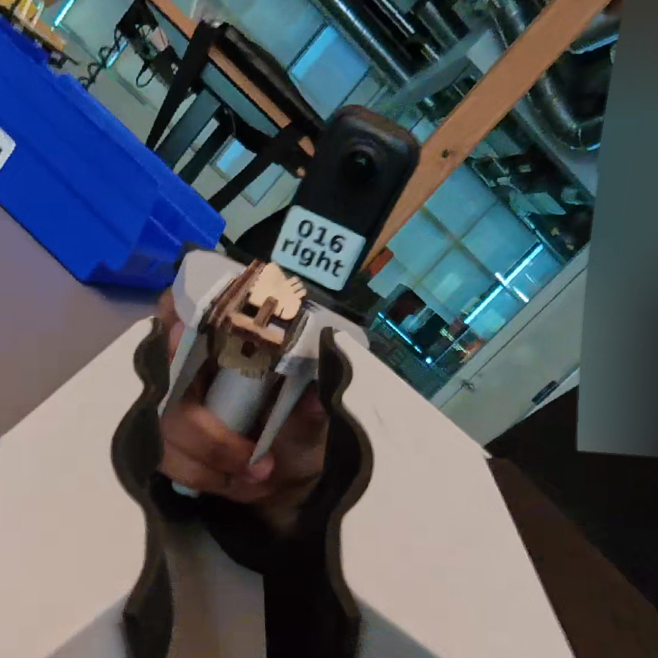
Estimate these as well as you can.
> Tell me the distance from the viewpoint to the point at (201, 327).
155 millimetres
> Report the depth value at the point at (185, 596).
241 millimetres
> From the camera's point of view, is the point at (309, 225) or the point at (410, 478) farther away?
the point at (309, 225)
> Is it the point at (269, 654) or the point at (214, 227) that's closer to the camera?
the point at (269, 654)
